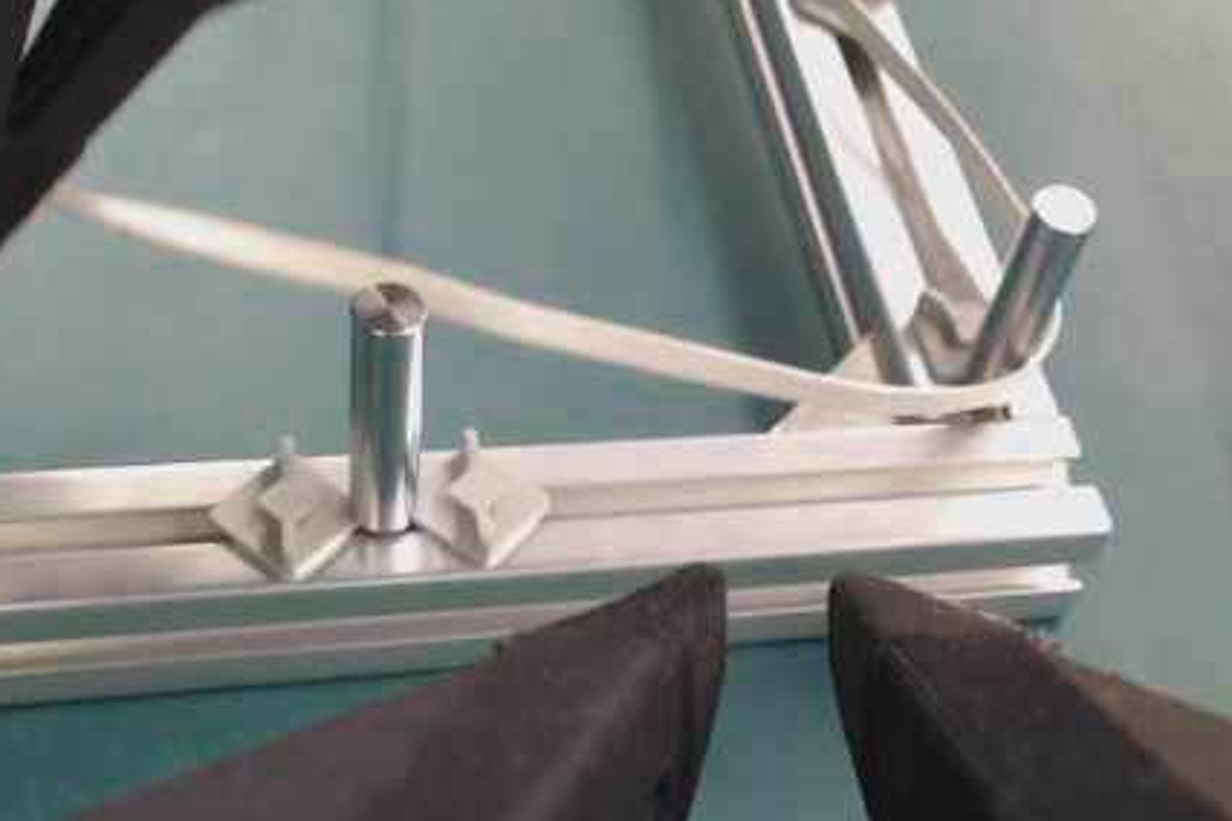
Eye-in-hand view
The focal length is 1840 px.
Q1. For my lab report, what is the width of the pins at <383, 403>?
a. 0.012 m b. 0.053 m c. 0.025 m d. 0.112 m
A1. a. 0.012 m

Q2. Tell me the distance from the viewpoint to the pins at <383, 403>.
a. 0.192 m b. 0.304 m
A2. b. 0.304 m

